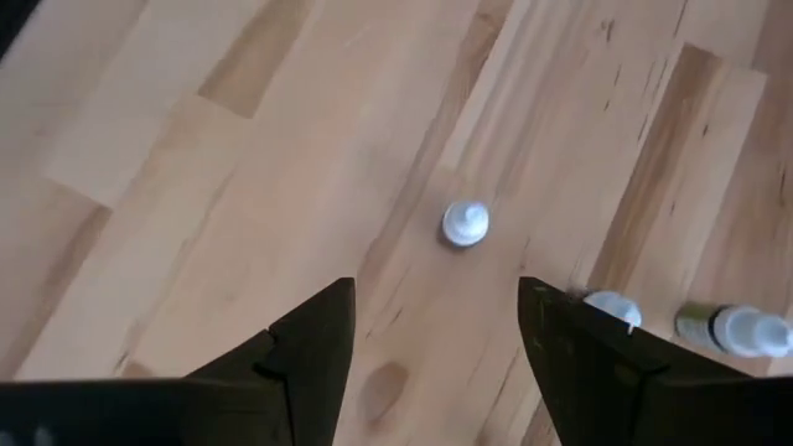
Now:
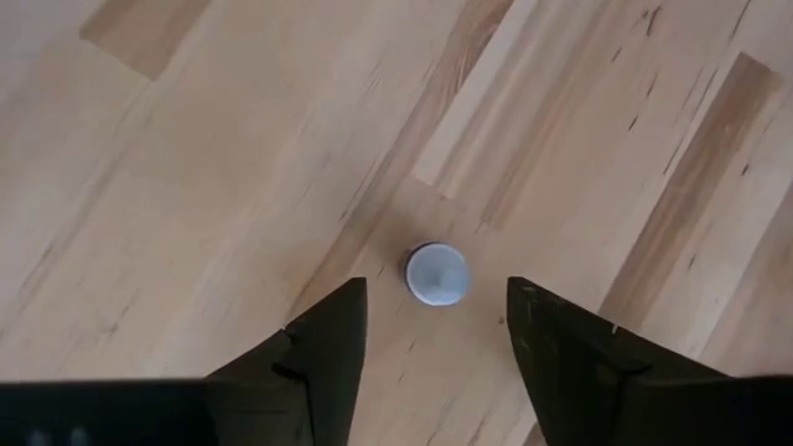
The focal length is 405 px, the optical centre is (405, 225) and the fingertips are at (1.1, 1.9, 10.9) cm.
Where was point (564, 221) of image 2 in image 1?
[562, 185]
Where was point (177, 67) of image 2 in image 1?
[265, 107]
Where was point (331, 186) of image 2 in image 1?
[380, 179]
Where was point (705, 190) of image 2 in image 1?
[674, 150]
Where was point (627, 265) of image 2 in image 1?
[619, 212]
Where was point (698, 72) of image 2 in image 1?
[652, 62]
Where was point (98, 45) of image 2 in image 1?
[209, 98]
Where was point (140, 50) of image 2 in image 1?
[238, 99]
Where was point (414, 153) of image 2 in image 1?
[439, 148]
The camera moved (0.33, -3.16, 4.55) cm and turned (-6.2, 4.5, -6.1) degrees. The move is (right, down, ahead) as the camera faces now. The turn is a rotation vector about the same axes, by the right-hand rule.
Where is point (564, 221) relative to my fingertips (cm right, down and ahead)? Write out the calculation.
In image 1: (562, 185)
Lens distortion: small
Without the rotation = (562, 185) rotated by (6.2, -4.5, 6.1) degrees = (534, 157)
Disparity in y = 157 - 221 = -64 px
Pixels from centre = 157 - 225 = -68 px
Depth = (focal length * move down - pixels from centre * move ahead) / disparity = (405 * (-3.16) - (-68) * 4.55) / (-64) = (-1279.8 - (-309.4)) / (-64) = -970.4 / (-64) = 15.2 cm
Right of the camera = (x - centre x) * depth / focal length = (564 - 405) * 15.2 / 405 = 6.0 cm
Down from the camera = (y - centre y) * depth / focal length = (221 - 225) * 15.2 / 405 = -0.2 cm
From the fingertips = (right, down, depth) - fingertips = (6.0, -0.2, 15.2) - (1.1, 1.9, 10.9) = (4.9, -2.1, 4.3) cm
If I closed now, would that point be between the fingertips? no
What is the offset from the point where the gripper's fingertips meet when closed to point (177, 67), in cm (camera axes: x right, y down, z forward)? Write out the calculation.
In image 1: (265, 107)
Lens distortion: small
Without the rotation = (265, 107) rotated by (6.2, -4.5, 6.1) degrees = (239, 36)
Disparity in x = 239 - 177 = 62 px
Pixels from centre = 239 - 405 = -166 px
Depth = (focal length * move right - pixels from centre * move ahead) / disparity = (405 * 0.33 - (-166) * 4.55) / 62 = (133.65 - (-755.3)) / 62 = 888.95 / 62 = 14.3 cm
Right of the camera = (x - centre x) * depth / focal length = (177 - 405) * 14.3 / 405 = -8.1 cm
Down from the camera = (y - centre y) * depth / focal length = (67 - 225) * 14.3 / 405 = -5.6 cm
From the fingertips = (right, down, depth) - fingertips = (-8.1, -5.6, 14.3) - (1.1, 1.9, 10.9) = (-9.2, -7.5, 3.4) cm
If I closed now, would that point be between the fingertips? no
